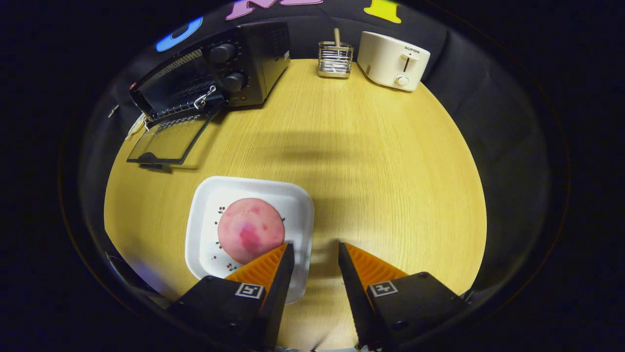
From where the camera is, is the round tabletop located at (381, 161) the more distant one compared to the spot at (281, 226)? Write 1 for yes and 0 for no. 1
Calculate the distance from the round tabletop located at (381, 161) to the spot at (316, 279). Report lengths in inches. ~7.2 in.
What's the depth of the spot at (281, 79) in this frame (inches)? ~11.3 in.
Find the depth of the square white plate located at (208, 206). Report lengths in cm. ~17.1 cm.
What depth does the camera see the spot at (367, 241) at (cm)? ~16.1 cm.
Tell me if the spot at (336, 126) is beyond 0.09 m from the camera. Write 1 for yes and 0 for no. 1
